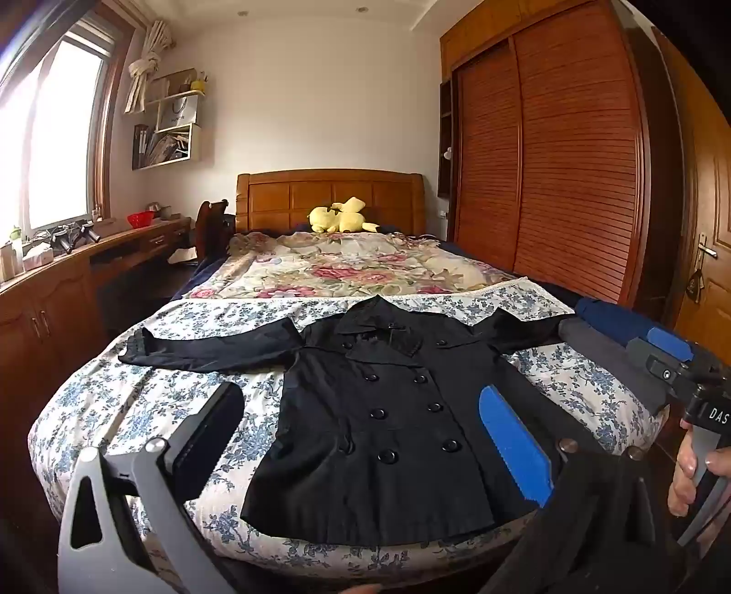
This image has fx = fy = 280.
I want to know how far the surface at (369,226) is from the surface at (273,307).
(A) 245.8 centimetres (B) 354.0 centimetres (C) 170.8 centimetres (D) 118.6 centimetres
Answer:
D
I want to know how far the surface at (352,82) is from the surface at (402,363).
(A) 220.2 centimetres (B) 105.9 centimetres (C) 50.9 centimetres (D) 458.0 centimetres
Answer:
A
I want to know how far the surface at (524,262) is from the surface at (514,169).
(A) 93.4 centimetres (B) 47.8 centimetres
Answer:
B
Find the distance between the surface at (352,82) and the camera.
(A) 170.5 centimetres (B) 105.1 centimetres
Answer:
A
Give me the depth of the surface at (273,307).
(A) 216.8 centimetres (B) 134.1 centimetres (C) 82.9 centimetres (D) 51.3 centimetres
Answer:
C
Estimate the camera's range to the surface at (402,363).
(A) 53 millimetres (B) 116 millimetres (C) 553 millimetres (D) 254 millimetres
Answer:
C
